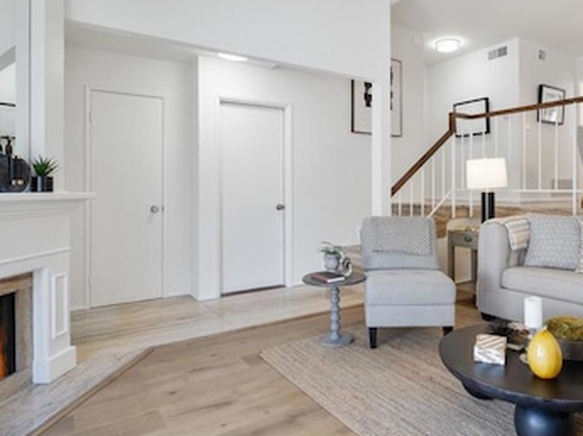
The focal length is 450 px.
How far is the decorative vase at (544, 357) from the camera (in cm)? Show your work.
Opposite edges: (544, 327), (544, 379)
Physical size ≈ 21.4 cm
Size in pixels = 379 - 327 = 52 px
Distance = focal length · physical size / size in pixels = 450 · 21.4 / 52 = 185.2 cm
